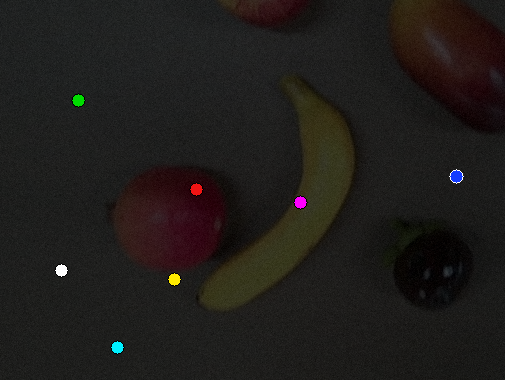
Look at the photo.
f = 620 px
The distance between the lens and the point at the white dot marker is 0.53 metres.
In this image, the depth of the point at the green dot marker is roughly 0.51 metres.
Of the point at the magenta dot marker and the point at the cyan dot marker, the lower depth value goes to the point at the magenta dot marker.
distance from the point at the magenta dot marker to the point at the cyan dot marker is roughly 0.21 metres
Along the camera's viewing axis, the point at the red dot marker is 0.45 metres out.
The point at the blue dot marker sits 0.46 metres from the camera.
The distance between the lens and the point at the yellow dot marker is 0.52 metres.
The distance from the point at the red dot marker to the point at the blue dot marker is 0.20 metres.
